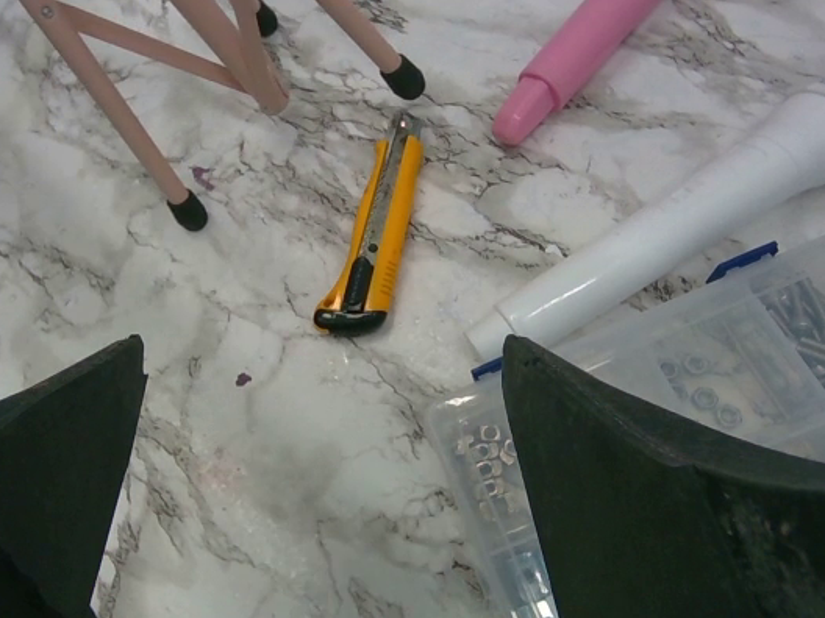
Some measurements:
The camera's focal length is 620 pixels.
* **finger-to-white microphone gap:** 10 inches
